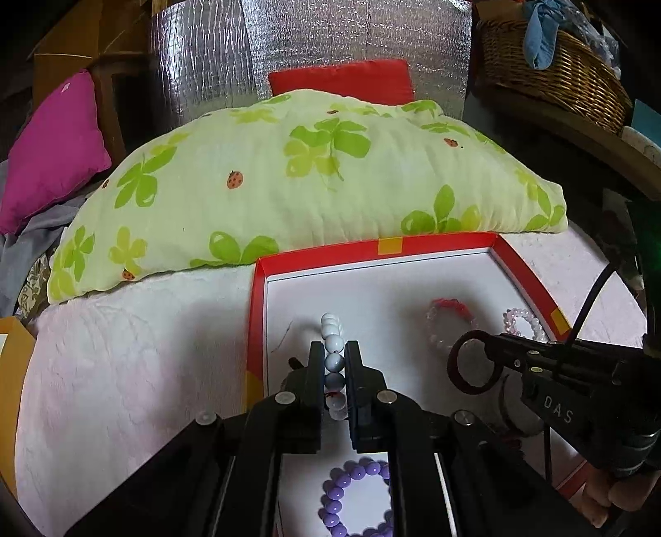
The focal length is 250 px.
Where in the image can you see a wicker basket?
(554, 70)

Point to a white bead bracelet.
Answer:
(333, 331)

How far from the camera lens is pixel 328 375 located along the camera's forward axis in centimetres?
12.5

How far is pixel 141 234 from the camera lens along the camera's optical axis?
0.217 meters

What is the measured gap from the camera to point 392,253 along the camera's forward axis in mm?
245

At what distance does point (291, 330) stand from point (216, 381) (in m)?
0.073

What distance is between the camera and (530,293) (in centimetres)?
20.1

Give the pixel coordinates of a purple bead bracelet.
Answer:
[355,500]

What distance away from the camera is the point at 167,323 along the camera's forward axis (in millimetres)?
210

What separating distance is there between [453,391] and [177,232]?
28.6cm

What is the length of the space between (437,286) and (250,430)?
0.682ft

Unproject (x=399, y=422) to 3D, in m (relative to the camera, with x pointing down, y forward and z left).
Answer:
(0.041, 0.065, -0.021)

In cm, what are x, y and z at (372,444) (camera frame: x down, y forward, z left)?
(5.0, 6.7, -1.3)

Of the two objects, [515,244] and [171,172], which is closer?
[171,172]

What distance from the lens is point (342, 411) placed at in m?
0.121

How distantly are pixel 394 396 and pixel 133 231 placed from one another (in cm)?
29.3

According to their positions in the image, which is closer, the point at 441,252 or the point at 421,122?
the point at 441,252

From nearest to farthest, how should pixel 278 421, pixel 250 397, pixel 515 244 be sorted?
1. pixel 278 421
2. pixel 250 397
3. pixel 515 244

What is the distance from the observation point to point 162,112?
1.821 feet

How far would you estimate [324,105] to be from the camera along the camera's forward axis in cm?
35.8

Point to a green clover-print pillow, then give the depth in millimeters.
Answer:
[306, 182], 235 millimeters

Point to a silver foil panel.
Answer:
(314,46)
